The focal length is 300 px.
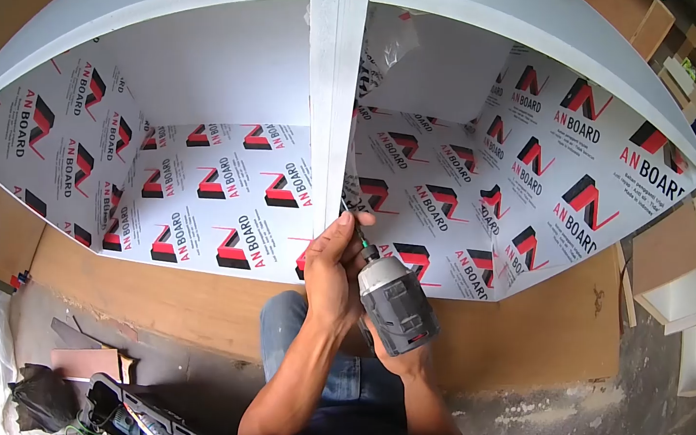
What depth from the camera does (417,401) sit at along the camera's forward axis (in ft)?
1.11

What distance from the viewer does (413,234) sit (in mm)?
862

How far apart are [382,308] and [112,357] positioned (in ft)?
3.09

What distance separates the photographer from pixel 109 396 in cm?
48.1

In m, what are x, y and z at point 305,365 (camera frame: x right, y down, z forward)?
(-0.049, 0.171, 0.318)

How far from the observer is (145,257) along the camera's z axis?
757 millimetres

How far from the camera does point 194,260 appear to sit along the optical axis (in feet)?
2.53

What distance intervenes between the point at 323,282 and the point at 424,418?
24.1 centimetres

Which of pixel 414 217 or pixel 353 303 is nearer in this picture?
pixel 353 303

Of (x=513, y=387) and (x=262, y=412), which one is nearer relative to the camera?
(x=262, y=412)

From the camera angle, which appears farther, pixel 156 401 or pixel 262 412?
pixel 156 401

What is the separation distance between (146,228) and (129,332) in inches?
14.25

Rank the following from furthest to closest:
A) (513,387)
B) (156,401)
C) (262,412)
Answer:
(513,387), (156,401), (262,412)

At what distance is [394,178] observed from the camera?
94.6 centimetres

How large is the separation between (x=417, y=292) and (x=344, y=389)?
0.36 meters

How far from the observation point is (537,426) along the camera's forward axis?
2.276 feet

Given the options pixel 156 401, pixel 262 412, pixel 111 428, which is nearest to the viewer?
pixel 262 412

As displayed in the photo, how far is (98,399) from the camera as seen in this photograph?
1.515ft

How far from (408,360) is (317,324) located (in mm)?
118

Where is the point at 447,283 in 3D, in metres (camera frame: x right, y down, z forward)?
(0.280, 0.180, 0.798)

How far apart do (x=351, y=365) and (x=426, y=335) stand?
0.36 metres

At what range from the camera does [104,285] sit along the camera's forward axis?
75.5 centimetres

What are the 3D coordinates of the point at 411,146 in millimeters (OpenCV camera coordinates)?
(218, -249, 1008)
